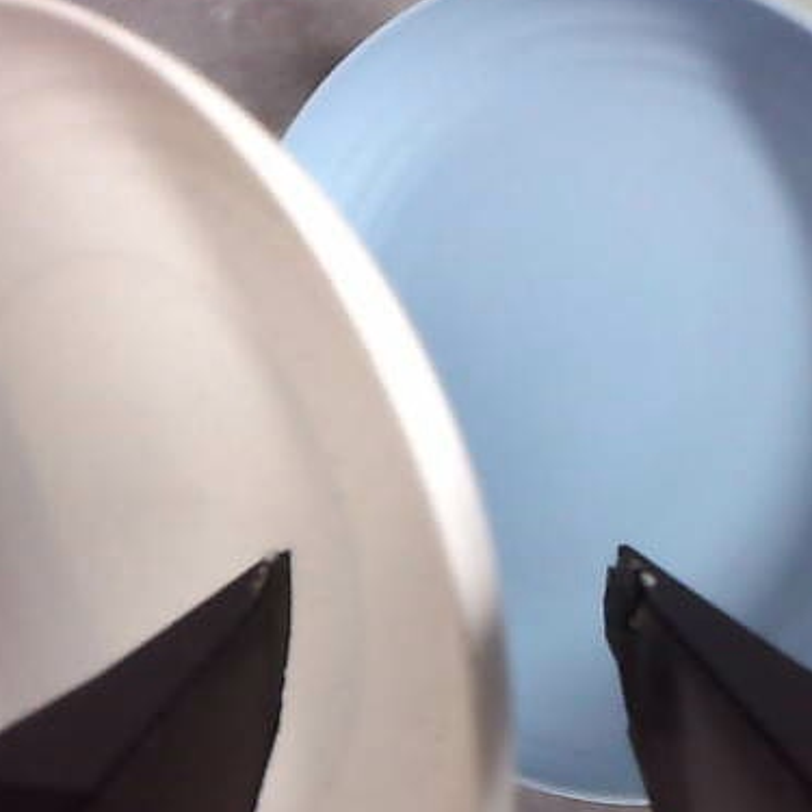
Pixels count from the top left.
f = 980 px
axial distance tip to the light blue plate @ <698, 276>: 11.6 centimetres
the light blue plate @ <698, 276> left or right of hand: right
